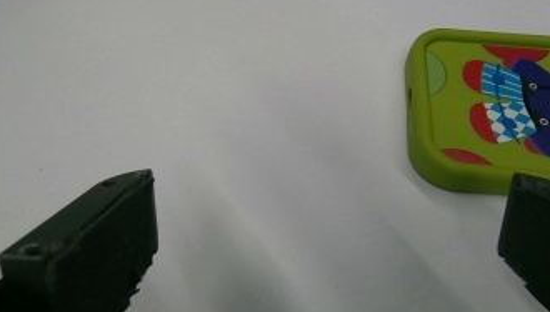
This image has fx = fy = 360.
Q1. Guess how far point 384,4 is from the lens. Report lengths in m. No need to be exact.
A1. 0.19 m

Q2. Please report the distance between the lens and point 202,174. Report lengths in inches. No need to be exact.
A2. 6 in

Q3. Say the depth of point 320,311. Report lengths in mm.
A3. 111 mm

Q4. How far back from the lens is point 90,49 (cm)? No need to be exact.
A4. 18 cm

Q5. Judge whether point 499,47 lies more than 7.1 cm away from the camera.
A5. yes

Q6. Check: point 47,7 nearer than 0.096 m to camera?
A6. no

